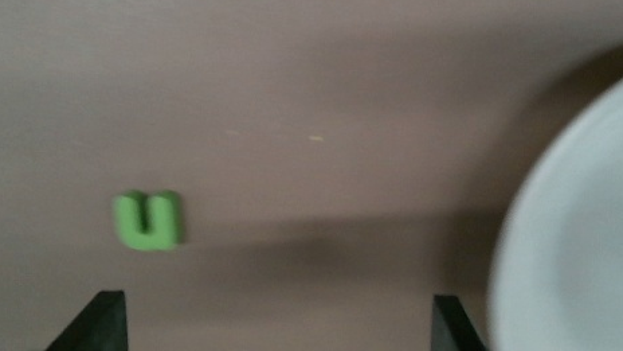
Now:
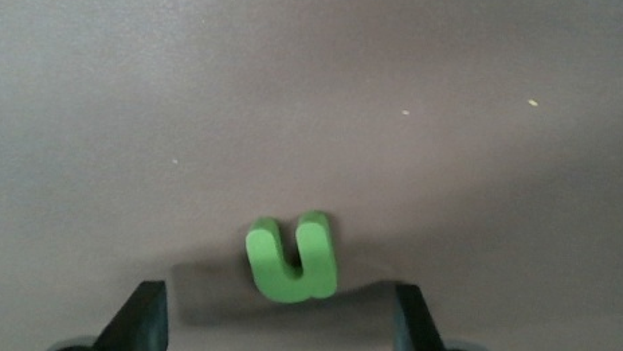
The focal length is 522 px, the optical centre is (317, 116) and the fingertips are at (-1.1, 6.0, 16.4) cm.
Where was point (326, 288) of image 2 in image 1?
[166, 243]
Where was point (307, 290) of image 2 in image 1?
[155, 243]
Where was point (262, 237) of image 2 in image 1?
[126, 202]
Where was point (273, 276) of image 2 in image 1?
[131, 230]
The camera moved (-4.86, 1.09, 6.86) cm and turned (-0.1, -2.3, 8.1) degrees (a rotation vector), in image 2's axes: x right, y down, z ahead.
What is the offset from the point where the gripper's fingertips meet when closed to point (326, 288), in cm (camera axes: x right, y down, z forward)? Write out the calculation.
In image 1: (166, 243)
Lens distortion: small
Corrected for the turn = (166, 243) rotated by (0.1, 2.3, -8.1) degrees = (207, 259)
Disparity in x = 207 - 326 = -119 px
Pixels from centre = 207 - 317 = -110 px
Depth = (focal length * move right - pixels from centre * move ahead) / disparity = (522 * (-4.86) - (-110) * 6.86) / (-119) = (-2536.92 - (-754.6)) / (-119) = -1782.32 / (-119) = 15.0 cm
Right of the camera = (x - centre x) * depth / focal length = (326 - 317) * 15.0 / 522 = 0.3 cm
Down from the camera = (y - centre y) * depth / focal length = (288 - 116) * 15.0 / 522 = 4.9 cm
Offset = (right, down, depth) - fingertips = (0.3, 4.9, 15.0) - (-1.1, 6.0, 16.4) = (1.4, -1.1, -1.4) cm
Between the fingers? maybe
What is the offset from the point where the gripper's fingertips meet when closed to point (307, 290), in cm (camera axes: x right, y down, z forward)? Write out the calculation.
In image 1: (155, 243)
Lens distortion: small
Corrected for the turn = (155, 243) rotated by (0.1, 2.3, -8.1) degrees = (197, 261)
Disparity in x = 197 - 307 = -110 px
Pixels from centre = 197 - 317 = -120 px
Depth = (focal length * move right - pixels from centre * move ahead) / disparity = (522 * (-4.86) - (-120) * 6.86) / (-110) = (-2536.92 - (-823.2)) / (-110) = -1713.72 / (-110) = 15.6 cm
Right of the camera = (x - centre x) * depth / focal length = (307 - 317) * 15.6 / 522 = -0.3 cm
Down from the camera = (y - centre y) * depth / focal length = (290 - 116) * 15.6 / 522 = 5.2 cm
Offset = (right, down, depth) - fingertips = (-0.3, 5.2, 15.6) - (-1.1, 6.0, 16.4) = (0.8, -0.8, -0.8) cm
Between the fingers? yes
